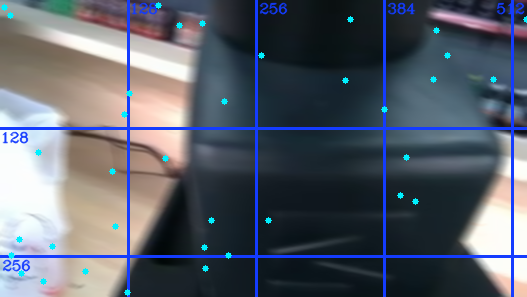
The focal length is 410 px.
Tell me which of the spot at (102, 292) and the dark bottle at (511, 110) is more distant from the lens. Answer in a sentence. Comparing how far the spot at (102, 292) and the dark bottle at (511, 110) are from the camera, the farther is the dark bottle at (511, 110).
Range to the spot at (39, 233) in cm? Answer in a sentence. Relative to the camera, the spot at (39, 233) sits at a depth of 34.7 centimetres.
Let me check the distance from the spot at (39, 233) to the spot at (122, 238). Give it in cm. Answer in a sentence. The distance of the spot at (39, 233) from the spot at (122, 238) is about 11.5 centimetres.
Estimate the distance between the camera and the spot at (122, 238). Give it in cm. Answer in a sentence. Looking through the camera, the spot at (122, 238) is about 45.4 centimetres away.
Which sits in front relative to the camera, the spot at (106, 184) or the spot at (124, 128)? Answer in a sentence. When the spot at (106, 184) and the spot at (124, 128) are compared by distance to the camera, the closer is the spot at (106, 184).
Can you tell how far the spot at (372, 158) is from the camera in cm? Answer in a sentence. The spot at (372, 158) appears at a camera distance of 4.7 centimetres.
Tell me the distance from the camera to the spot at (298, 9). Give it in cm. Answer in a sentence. The estimated depth of the spot at (298, 9) from the camera is 4.9 centimetres.
